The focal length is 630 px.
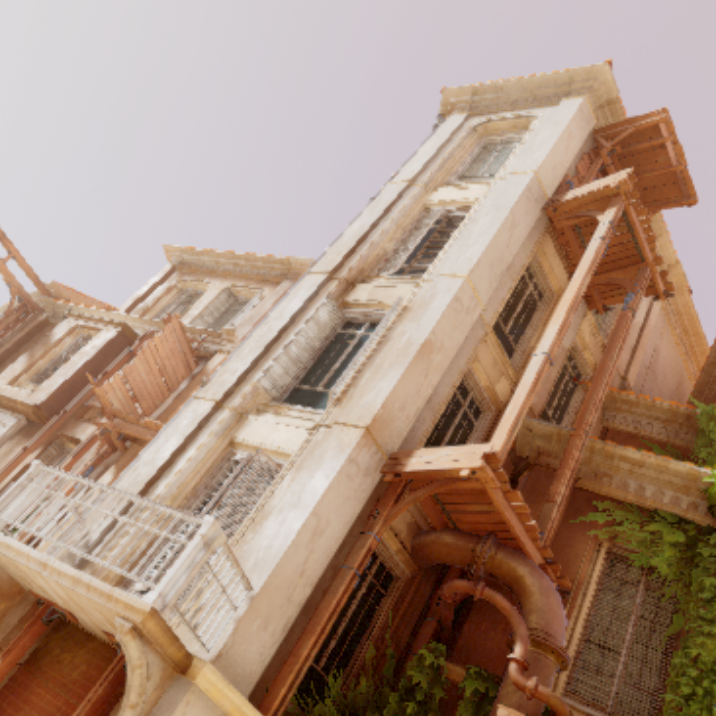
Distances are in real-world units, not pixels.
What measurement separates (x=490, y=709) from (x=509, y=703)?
1.27 feet

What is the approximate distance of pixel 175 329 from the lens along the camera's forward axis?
16.9 m

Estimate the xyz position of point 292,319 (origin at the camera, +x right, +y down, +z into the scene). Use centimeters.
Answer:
(-126, -66, 1163)

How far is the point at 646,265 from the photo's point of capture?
1374 centimetres

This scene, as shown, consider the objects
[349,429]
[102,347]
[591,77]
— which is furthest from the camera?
[102,347]

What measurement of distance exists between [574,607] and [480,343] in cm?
474

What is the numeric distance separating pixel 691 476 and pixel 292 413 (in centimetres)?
612

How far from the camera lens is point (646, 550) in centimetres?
974

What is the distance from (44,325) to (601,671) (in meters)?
19.8

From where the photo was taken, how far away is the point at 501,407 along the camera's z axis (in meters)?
12.1

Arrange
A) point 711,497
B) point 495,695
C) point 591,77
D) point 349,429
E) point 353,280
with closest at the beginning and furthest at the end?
point 495,695
point 349,429
point 711,497
point 353,280
point 591,77

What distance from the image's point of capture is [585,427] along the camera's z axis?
10.5 meters

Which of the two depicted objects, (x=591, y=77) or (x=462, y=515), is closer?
(x=462, y=515)

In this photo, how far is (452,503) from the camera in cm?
900

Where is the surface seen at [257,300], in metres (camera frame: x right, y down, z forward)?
(-3.33, -1.80, 20.24)

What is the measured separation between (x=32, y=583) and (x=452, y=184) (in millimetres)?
12260

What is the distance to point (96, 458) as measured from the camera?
49.0 ft

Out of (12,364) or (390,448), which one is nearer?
(390,448)

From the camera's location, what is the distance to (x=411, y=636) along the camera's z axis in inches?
347

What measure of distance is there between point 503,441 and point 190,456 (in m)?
4.49

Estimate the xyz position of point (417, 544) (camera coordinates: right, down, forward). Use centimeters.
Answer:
(86, 281, 931)

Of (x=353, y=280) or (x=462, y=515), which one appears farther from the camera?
(x=353, y=280)

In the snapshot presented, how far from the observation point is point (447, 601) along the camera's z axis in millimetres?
8251
